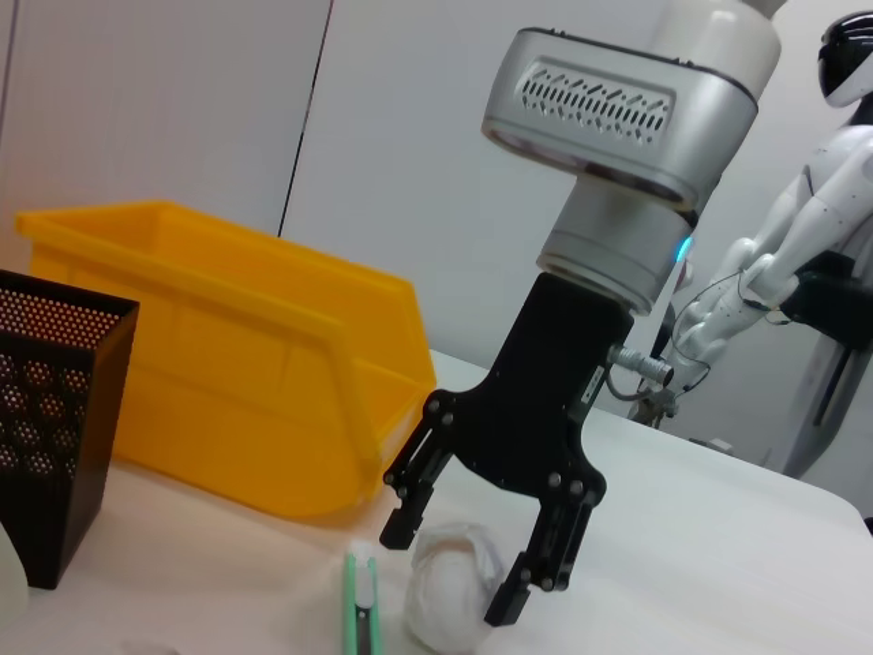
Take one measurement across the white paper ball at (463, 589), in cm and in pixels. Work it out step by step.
True size ≈ 3.9 cm
Edge pixels: (411, 576), (493, 598)
Apparent size = √((493 − 411)² + (598 − 576)²) = 85 px
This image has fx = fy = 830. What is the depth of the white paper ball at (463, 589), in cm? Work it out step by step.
Depth = focal length × true size / apparent size = 830 × 3.9 / 85 = 38.1 cm
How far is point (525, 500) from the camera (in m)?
0.565
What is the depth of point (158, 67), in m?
0.588
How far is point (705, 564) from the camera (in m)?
0.549
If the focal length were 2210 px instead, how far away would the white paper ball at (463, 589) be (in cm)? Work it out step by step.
Depth = focal length × true size / apparent size = 2210 × 3.9 / 85 = 101.4 cm
